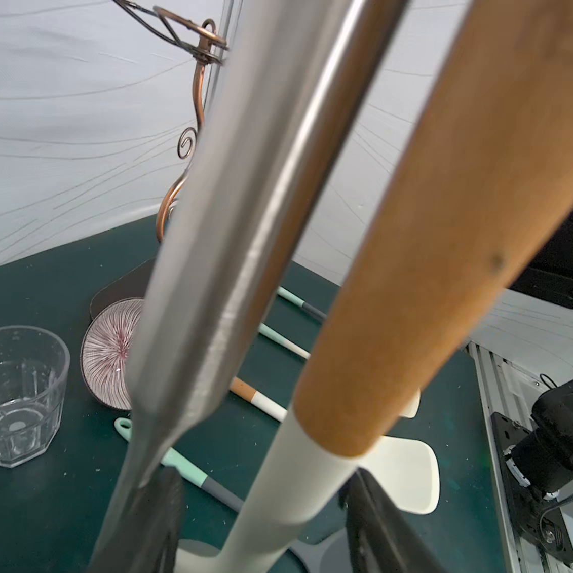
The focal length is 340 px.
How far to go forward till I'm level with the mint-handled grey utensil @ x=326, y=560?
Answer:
about 11.3 cm
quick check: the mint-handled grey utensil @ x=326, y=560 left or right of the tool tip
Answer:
right
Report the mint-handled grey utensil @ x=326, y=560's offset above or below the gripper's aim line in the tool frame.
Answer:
down 26.0 cm
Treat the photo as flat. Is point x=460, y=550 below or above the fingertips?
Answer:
below
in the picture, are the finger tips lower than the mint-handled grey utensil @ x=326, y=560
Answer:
no
